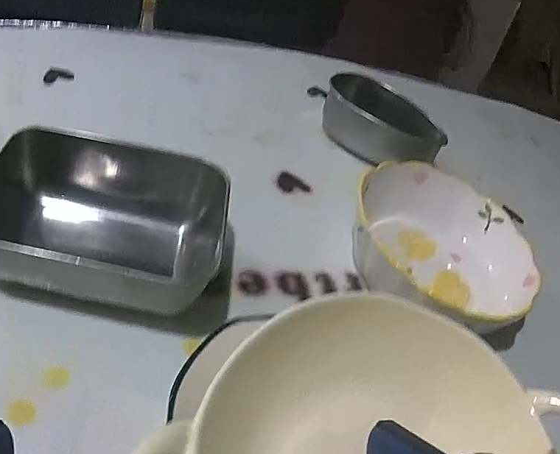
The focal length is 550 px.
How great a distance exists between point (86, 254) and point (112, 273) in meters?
0.065

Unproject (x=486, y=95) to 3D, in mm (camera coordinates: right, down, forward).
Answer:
(1019, -656, 2509)

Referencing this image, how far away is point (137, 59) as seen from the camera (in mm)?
495

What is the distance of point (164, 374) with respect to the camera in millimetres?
264

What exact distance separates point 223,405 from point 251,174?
237mm

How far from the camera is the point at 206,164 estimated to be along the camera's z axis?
323mm

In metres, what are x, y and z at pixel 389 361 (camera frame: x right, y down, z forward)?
(0.055, 0.064, 0.261)

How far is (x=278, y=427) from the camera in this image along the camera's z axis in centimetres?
22.7

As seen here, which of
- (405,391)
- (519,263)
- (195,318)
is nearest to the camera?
(405,391)

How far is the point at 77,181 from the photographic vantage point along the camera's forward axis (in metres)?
0.322

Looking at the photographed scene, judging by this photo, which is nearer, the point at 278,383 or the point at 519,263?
the point at 278,383

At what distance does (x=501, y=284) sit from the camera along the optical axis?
384mm

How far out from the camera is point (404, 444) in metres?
0.120

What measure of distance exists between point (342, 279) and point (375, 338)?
0.336 ft

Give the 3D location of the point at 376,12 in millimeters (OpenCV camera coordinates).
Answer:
(367, -780, 1879)

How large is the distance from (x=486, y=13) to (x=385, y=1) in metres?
0.657

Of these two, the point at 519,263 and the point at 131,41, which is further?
the point at 131,41

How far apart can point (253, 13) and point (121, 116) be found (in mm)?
654

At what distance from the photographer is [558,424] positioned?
0.327 m

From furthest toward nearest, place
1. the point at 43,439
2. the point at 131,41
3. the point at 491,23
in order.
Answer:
the point at 491,23 → the point at 131,41 → the point at 43,439

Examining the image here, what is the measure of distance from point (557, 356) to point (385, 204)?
0.178m

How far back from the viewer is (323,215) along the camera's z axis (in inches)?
15.75
